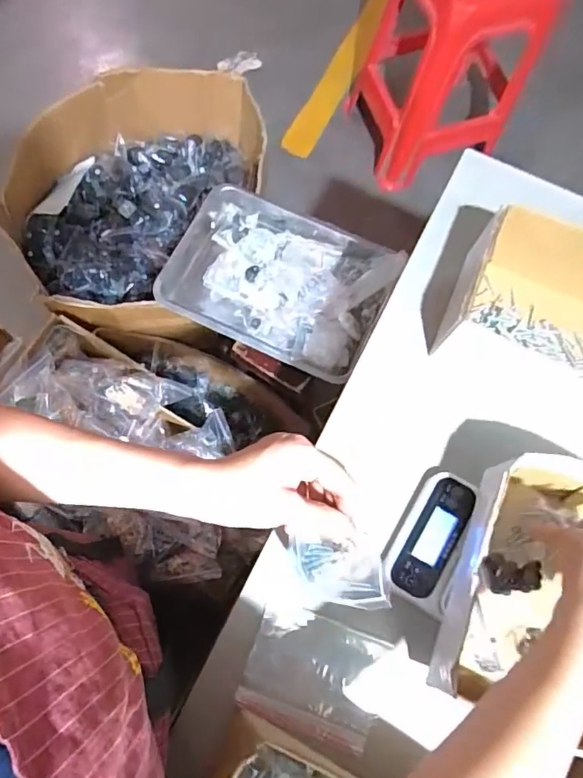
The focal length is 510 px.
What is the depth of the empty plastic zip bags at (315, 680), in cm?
52.8
